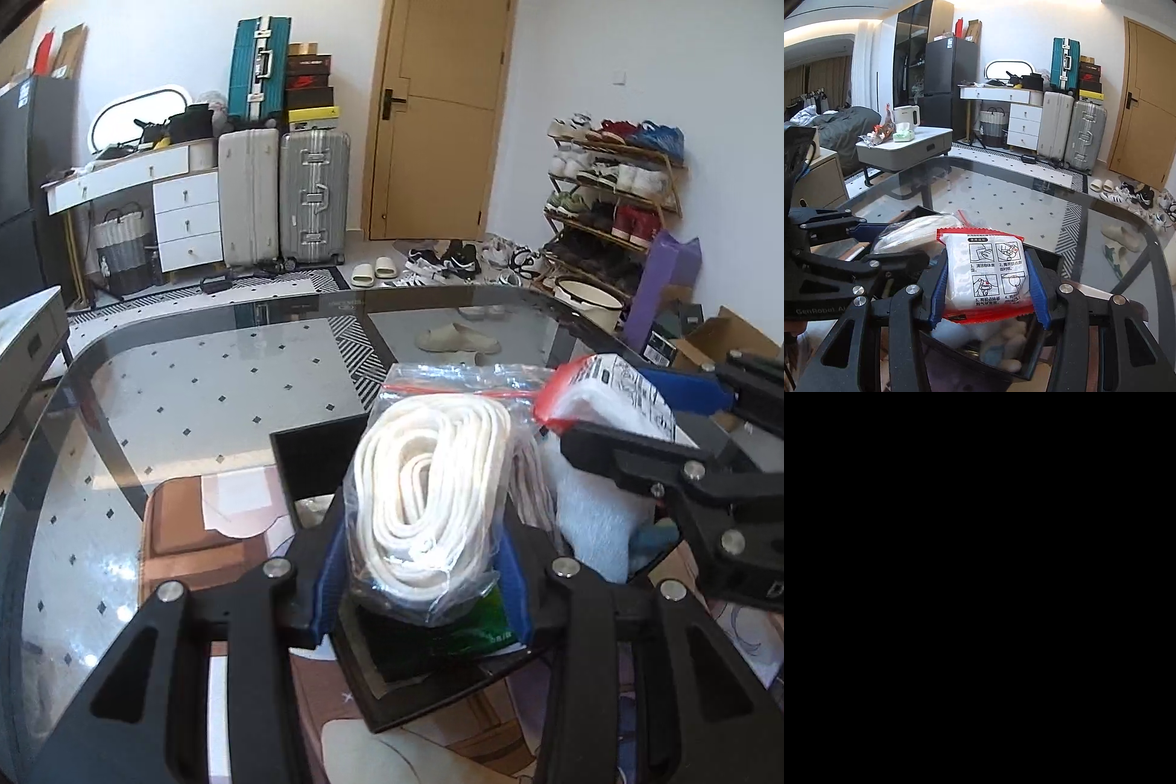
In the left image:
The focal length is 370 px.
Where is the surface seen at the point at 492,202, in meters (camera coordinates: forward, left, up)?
(2.389, -0.716, 1.396)

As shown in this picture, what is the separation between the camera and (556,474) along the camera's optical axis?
0.436 feet

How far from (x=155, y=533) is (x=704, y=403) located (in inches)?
11.49

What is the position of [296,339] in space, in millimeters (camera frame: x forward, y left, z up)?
(384, 102, 55)

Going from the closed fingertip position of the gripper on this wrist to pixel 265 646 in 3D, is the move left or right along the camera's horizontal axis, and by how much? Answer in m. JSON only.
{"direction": "left", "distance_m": 0.035}

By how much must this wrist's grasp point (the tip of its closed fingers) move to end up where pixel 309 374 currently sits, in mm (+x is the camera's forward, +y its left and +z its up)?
(203, 86, 54)

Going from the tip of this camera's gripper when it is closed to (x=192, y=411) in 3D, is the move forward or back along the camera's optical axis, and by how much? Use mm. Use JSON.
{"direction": "forward", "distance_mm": 145}

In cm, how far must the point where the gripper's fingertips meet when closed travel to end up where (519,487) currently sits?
3.6

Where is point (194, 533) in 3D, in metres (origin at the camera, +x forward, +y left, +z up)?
(0.182, 0.116, -0.080)

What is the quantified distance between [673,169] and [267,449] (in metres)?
1.833

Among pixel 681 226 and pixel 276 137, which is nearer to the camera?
pixel 681 226

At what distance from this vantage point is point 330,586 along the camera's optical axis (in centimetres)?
7.8

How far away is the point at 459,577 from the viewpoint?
90mm

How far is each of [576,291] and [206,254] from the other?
170.4 cm

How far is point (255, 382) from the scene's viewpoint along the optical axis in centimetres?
31.1

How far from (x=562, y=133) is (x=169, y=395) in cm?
190.9

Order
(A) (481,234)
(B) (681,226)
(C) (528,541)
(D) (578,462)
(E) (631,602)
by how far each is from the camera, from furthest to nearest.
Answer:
(A) (481,234) > (B) (681,226) > (D) (578,462) > (C) (528,541) > (E) (631,602)

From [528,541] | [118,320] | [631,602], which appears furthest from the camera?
[118,320]

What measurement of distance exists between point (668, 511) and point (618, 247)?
187.7 cm

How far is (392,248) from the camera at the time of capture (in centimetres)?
225.2

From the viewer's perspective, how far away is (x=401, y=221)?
92.83 inches

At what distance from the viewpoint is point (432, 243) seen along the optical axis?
7.890 feet

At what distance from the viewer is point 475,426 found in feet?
0.396

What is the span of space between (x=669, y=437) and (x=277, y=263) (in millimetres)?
1964

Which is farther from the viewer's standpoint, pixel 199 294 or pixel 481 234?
pixel 481 234

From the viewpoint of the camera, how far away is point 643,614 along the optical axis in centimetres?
5.7

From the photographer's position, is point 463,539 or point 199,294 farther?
point 199,294
